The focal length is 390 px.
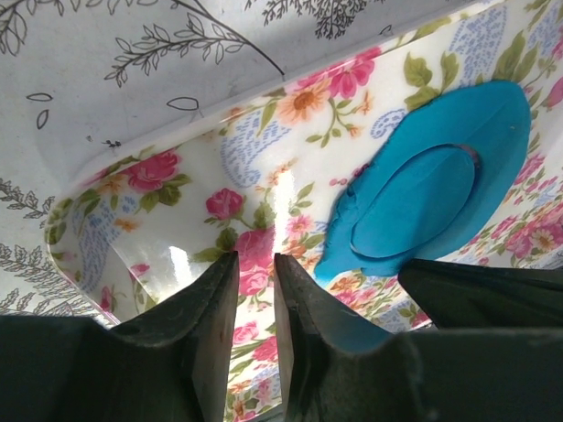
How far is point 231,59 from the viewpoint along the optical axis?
0.10m

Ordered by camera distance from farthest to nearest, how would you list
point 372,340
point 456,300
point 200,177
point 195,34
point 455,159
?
point 456,300 → point 455,159 → point 200,177 → point 195,34 → point 372,340

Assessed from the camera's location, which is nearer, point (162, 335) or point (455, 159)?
point (162, 335)

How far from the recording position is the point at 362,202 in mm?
162

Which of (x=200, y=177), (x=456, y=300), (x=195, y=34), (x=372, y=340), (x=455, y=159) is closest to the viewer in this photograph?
(x=372, y=340)

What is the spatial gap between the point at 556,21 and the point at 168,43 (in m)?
0.14

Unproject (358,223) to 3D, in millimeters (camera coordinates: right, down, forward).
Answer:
(32, 5, 170)

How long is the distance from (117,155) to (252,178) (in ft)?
0.14

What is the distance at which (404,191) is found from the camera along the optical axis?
16.9cm

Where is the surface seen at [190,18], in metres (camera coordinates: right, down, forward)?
(-0.021, -0.044, 0.089)

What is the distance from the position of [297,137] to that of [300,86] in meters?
0.02

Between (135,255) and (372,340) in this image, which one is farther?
(135,255)

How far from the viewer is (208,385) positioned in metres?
0.08

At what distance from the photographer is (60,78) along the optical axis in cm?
8.4

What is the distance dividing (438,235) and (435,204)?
28 mm

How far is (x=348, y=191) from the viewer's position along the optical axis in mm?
156

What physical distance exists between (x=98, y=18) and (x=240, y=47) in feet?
0.11

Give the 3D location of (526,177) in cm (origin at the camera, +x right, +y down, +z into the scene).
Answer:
(13.3, -1.8, 22.1)

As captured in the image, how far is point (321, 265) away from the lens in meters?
0.18

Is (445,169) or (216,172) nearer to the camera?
(216,172)

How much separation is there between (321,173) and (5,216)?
98 millimetres

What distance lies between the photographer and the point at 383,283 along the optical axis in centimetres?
22.9

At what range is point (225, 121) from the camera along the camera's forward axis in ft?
0.36
